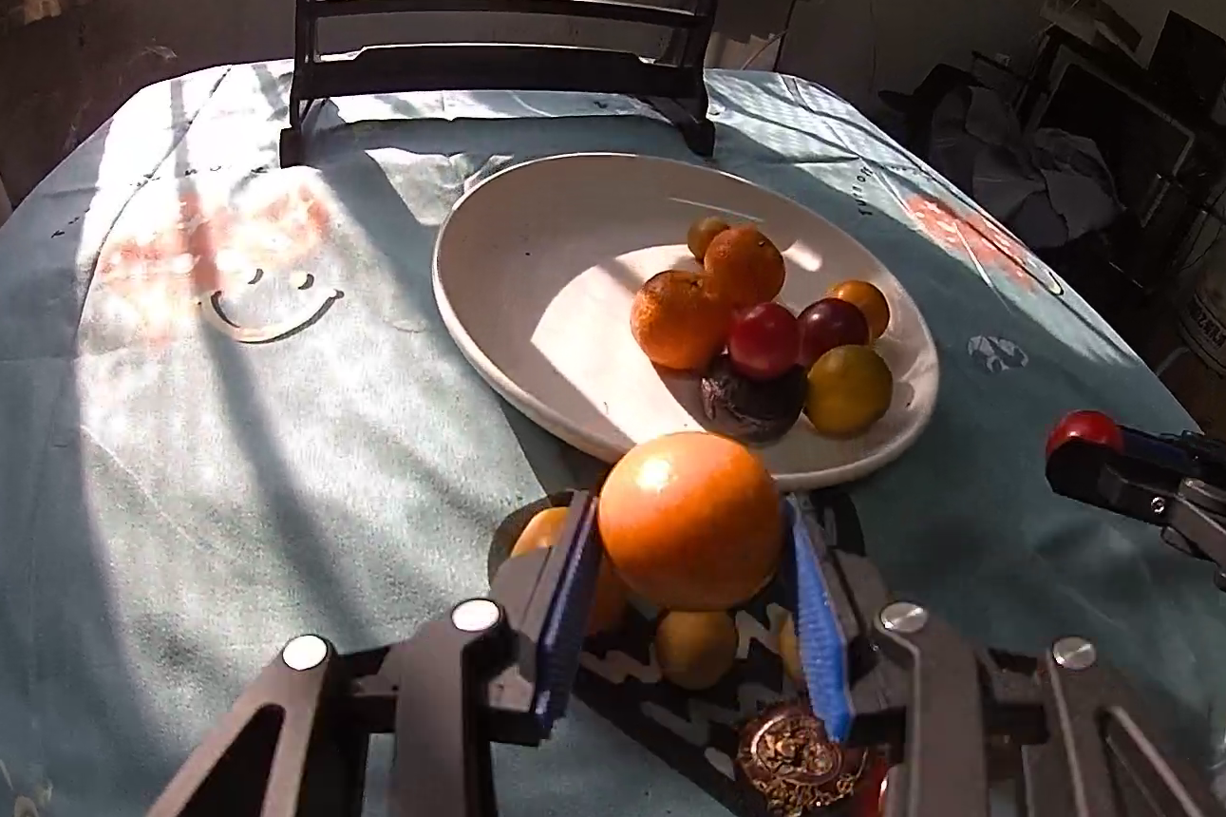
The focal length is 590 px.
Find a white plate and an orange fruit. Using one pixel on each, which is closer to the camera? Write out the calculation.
White plate: at (542, 254), depth ≈ 30.7 cm
Orange fruit: at (689, 516), depth ≈ 10.1 cm
Comparison: 10.1 < 30.7
Closer to the camera: orange fruit
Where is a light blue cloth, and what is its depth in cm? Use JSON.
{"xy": [367, 460], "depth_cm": 19.4}
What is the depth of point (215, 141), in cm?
32.8
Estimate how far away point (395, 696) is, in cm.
6.4
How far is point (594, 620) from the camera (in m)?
0.16
